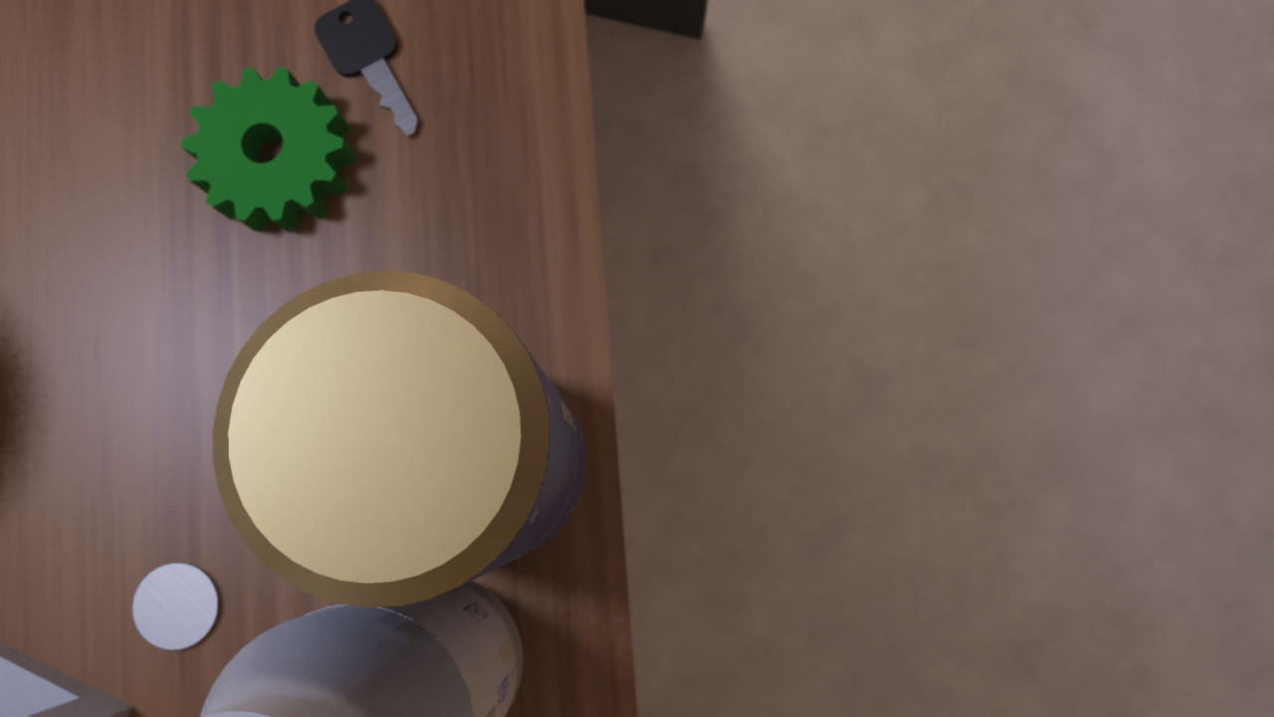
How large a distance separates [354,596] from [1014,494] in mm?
1033

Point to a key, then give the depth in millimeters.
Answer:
(365, 54), 311 millimeters

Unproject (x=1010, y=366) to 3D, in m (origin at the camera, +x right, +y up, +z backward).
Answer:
(0.388, -0.009, -1.116)

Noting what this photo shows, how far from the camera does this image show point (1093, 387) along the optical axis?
1113 millimetres

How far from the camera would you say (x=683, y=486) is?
110.0 centimetres

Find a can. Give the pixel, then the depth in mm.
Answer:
[392, 441], 165 mm

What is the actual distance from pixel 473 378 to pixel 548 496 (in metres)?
0.032

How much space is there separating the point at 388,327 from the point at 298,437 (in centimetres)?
2.2

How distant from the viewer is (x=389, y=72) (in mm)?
310

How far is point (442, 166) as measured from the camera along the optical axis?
1.015 feet

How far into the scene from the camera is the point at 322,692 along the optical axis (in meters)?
0.167

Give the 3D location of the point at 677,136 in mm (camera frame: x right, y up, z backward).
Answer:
(43, 236, -1148)

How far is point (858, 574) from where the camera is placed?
1088mm

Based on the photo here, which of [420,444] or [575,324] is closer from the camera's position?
[420,444]

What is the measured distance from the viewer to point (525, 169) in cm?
30.9

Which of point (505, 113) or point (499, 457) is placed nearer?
point (499, 457)

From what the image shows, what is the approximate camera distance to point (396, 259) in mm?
306

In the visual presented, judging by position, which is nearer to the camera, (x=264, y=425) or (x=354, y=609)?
(x=264, y=425)

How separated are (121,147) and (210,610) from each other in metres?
0.134
